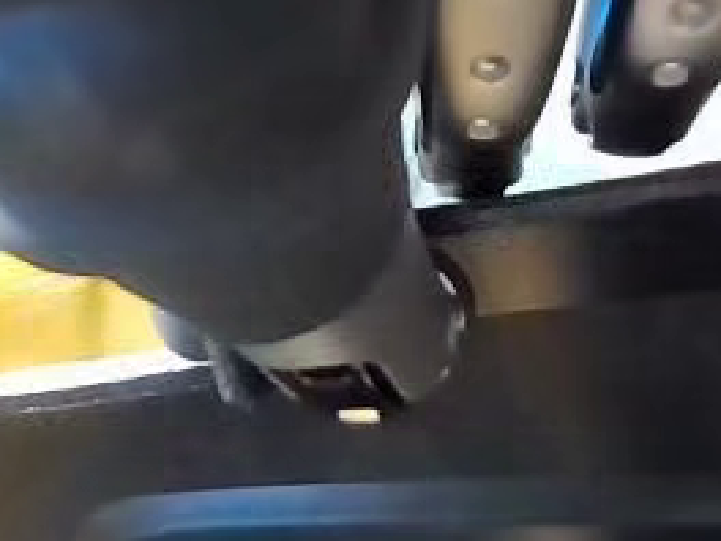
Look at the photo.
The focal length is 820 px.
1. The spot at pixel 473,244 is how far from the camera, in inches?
About 4.9 in from the camera.
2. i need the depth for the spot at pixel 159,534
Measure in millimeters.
About 159 mm.
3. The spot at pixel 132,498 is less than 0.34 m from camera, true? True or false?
True.
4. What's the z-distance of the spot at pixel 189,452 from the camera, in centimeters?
About 15.5 cm.
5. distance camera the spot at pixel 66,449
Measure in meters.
The camera is 0.171 m from the spot at pixel 66,449.
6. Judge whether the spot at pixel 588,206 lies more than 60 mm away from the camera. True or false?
True.
